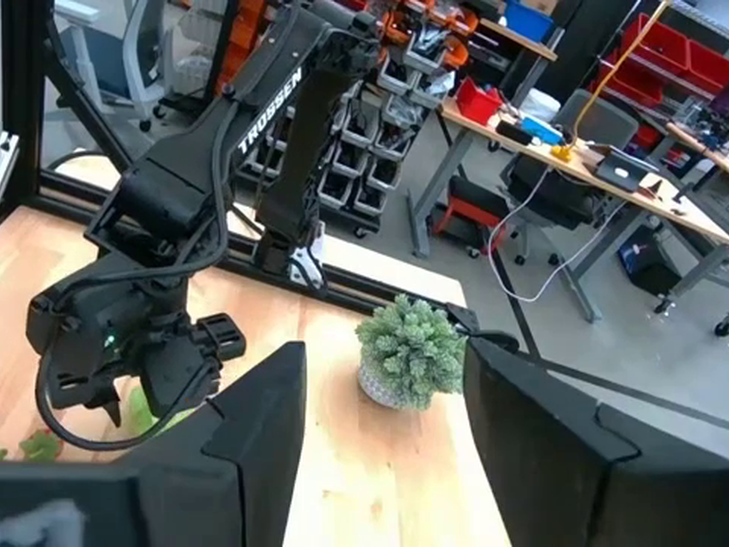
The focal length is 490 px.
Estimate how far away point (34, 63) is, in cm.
55.2
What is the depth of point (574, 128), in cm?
264.8
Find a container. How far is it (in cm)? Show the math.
Location: (710, 73)
Edges: (698, 86), (715, 52)
Size in the image = sqrt((715 - 698)^2 + (86 - 52)^2) = 38 px
Physical size: about 32.8 cm
Depth = focal length * physical size / size in the image = 490 * 32.8 / 38 = 422.9 cm
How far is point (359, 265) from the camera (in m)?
0.891
